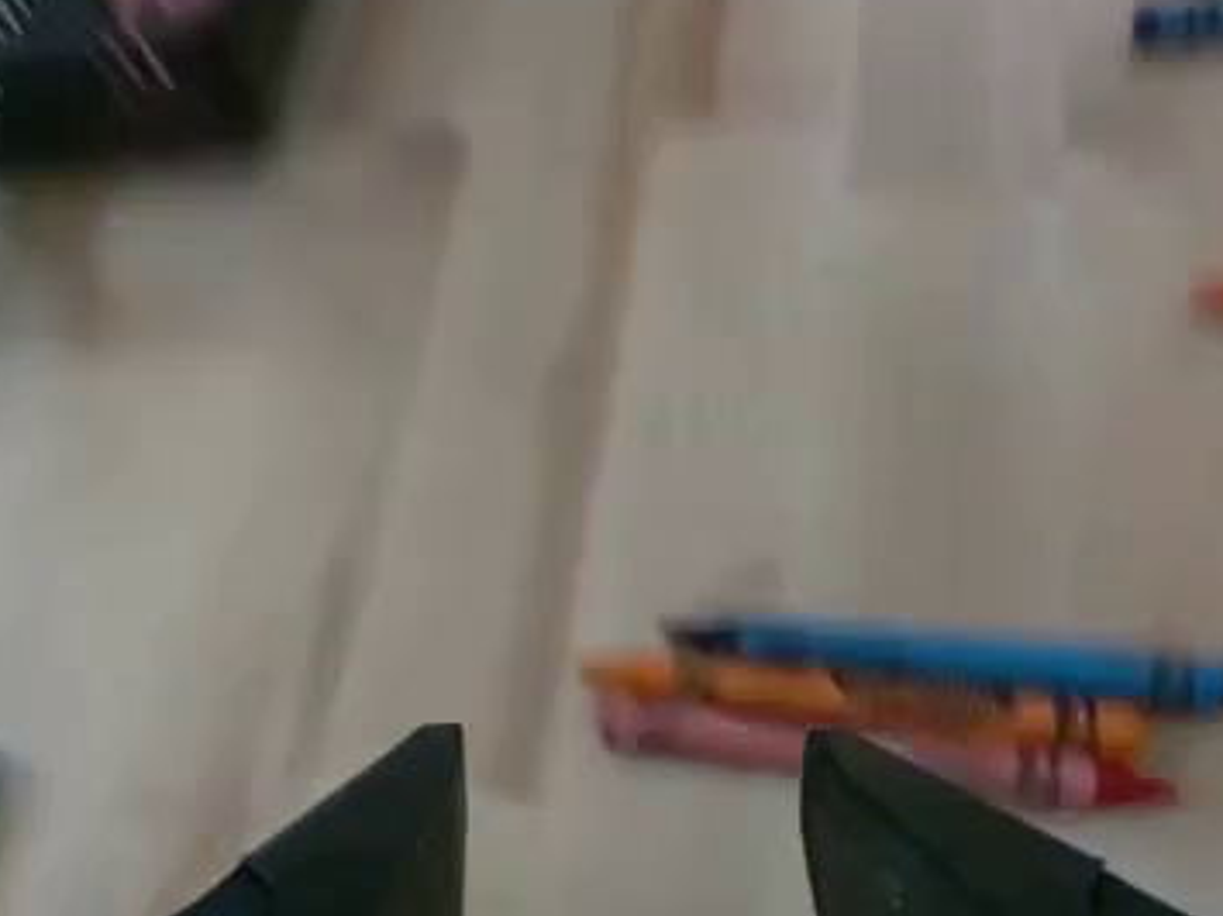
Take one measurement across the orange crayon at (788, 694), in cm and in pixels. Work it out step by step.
Real span ≈ 9.1 cm
Endpoints: (582, 671), (1144, 734)
Apparent span = √((1144 − 582)² + (734 − 671)²) = 566 px
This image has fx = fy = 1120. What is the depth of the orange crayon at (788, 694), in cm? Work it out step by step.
Distance = focal length × real span / apparent span = 1120 × 9.1 / 566 = 18.0 cm
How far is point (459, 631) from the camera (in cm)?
21.1
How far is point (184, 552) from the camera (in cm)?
23.1
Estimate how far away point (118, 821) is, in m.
0.209
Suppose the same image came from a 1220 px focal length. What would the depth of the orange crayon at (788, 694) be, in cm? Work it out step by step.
Distance = focal length × real span / apparent span = 1220 × 9.1 / 566 = 19.6 cm
